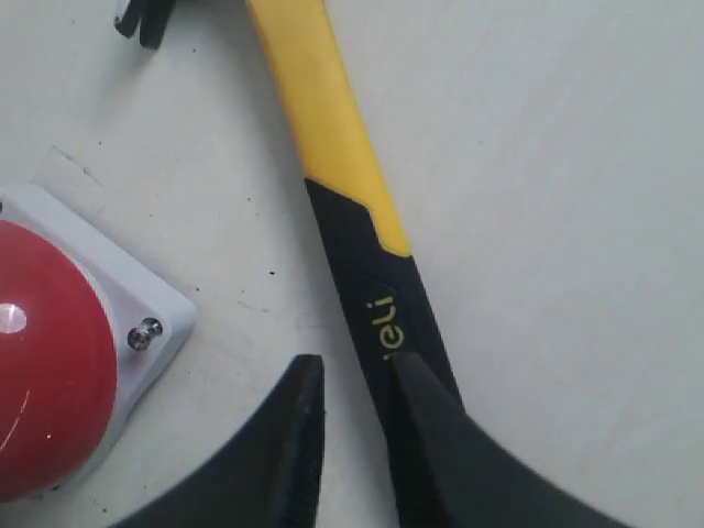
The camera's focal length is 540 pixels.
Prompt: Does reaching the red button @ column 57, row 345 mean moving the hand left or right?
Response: Left

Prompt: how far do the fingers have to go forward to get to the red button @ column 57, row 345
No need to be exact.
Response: 4cm

